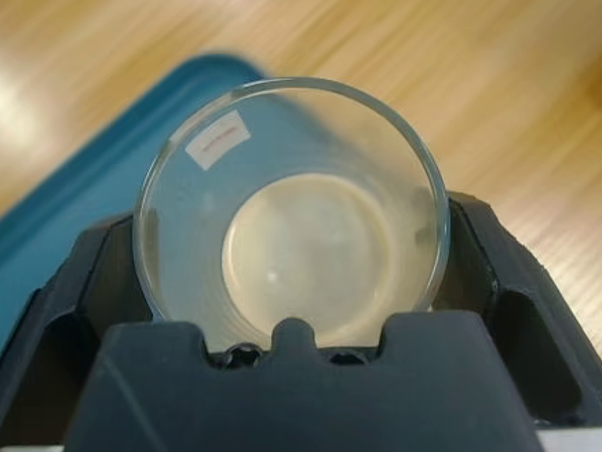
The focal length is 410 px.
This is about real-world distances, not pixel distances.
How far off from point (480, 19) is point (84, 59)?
235 millimetres

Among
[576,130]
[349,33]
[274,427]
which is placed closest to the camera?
[274,427]

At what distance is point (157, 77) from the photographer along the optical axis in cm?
24.4

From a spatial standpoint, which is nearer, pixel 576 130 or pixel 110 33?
pixel 576 130

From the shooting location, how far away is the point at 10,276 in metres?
0.22

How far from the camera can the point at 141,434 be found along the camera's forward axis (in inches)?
1.81

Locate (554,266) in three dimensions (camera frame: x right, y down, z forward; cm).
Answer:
(12.6, 2.0, 20.4)

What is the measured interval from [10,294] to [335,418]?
0.24 m

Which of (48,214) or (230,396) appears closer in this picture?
(230,396)

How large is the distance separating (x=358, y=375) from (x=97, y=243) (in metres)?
0.07

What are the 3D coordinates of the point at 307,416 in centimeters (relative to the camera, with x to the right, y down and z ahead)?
(0.1, 2.2, 4.8)

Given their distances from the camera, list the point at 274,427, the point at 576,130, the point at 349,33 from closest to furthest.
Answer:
the point at 274,427
the point at 576,130
the point at 349,33

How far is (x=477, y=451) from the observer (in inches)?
1.74

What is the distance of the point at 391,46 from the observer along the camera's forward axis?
23.6 centimetres

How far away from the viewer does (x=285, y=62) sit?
0.787 feet

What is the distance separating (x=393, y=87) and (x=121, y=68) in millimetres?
162

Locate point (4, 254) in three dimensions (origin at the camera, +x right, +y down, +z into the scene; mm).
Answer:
(-166, 16, 225)

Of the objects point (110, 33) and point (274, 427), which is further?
point (110, 33)

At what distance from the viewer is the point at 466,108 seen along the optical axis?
0.738ft

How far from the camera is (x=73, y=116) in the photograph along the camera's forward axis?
243 millimetres

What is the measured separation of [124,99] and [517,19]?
0.23 meters

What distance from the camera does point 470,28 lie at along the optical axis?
9.24 inches

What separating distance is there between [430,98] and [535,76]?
57 millimetres
